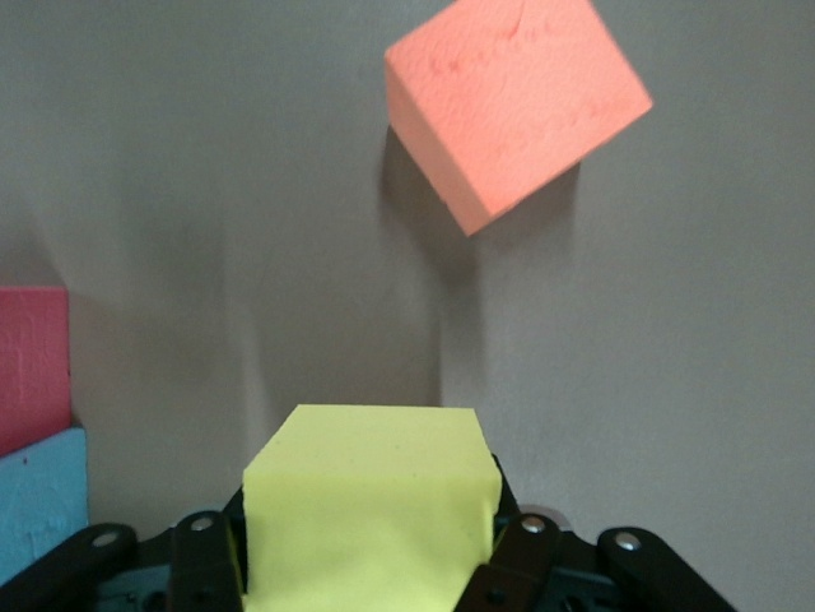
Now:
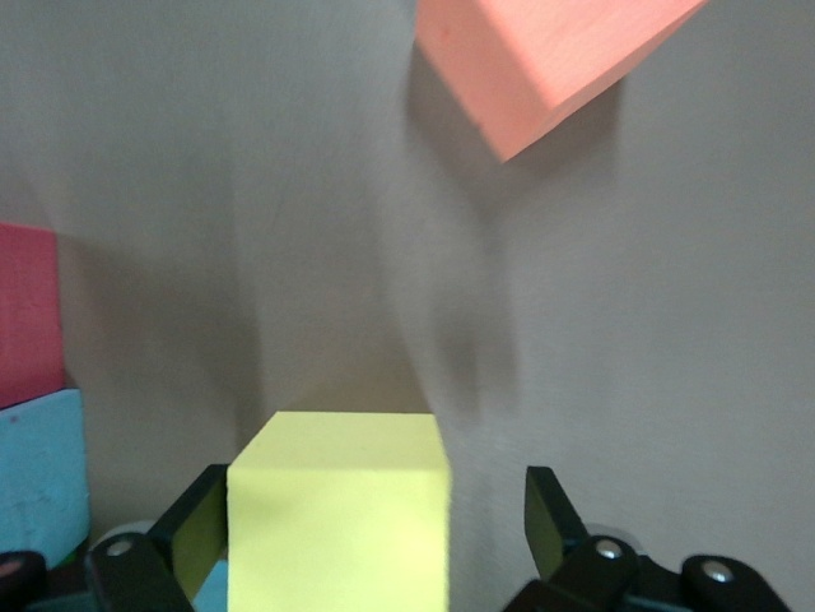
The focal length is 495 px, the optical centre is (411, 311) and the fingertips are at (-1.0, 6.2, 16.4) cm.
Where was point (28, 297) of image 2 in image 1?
[41, 349]
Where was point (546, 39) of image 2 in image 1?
[486, 156]
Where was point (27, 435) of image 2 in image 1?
[36, 474]
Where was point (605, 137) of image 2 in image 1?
[562, 214]
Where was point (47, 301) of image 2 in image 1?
[58, 351]
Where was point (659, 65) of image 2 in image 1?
[612, 150]
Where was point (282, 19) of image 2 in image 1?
[270, 106]
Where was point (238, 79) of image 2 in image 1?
[231, 158]
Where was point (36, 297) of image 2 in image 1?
[48, 348]
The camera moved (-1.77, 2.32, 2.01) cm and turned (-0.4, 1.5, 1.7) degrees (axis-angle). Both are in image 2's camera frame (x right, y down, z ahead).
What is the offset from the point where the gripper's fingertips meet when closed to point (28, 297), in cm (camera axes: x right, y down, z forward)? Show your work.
Same point in image 1: (41, 349)
Lens distortion: small
Corrected for the turn = (41, 349) rotated by (0.4, -1.5, -1.7) degrees = (22, 358)
Disparity in y = 358 - 297 = 61 px
Pixels from centre = 358 - 311 = 47 px
Depth = (focal length × move down - pixels from centre × move ahead) / disparity = (495 × 2.32 - 47 × 2.01) / 61 = (1148.4 - 94.47) / 61 = 1053.93 / 61 = 17.3 cm
Right of the camera = (x - centre x) × depth / focal length = (28 - 411) × 17.3 / 495 = -13.4 cm
Down from the camera = (y - centre y) × depth / focal length = (297 - 311) × 17.3 / 495 = -0.5 cm
Offset = (right, down, depth) - fingertips = (-13.4, -0.5, 17.3) - (-1.0, 6.2, 16.4) = (-12.4, -6.7, 0.9) cm
Between the fingers? no
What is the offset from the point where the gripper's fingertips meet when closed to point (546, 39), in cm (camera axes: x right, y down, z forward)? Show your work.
Same point in image 1: (486, 156)
Lens distortion: small
Corrected for the turn = (486, 156) rotated by (0.4, -1.5, -1.7) degrees = (468, 151)
Disparity in y = 151 - 39 = 112 px
Pixels from centre = 151 - 311 = -160 px
Depth = (focal length × move down - pixels from centre × move ahead) / disparity = (495 × 2.32 - (-160) × 2.01) / 112 = (1148.4 - (-321.6)) / 112 = 1470 / 112 = 13.1 cm
Right of the camera = (x - centre x) × depth / focal length = (546 - 411) × 13.1 / 495 = 3.6 cm
Down from the camera = (y - centre y) × depth / focal length = (39 - 311) × 13.1 / 495 = -7.2 cm
Offset = (right, down, depth) - fingertips = (3.6, -7.2, 13.1) - (-1.0, 6.2, 16.4) = (4.6, -13.4, -3.3) cm
Between the fingers? no
